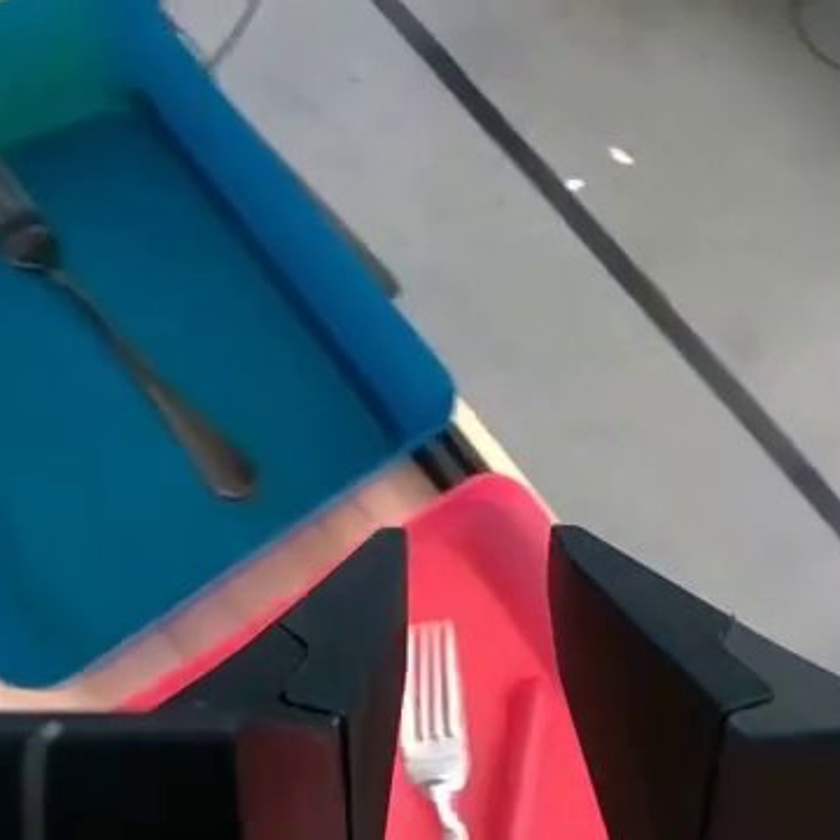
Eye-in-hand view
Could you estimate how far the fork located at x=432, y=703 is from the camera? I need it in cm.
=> About 30 centimetres
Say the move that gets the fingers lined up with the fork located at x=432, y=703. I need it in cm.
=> Left 0 centimetres and down 16 centimetres
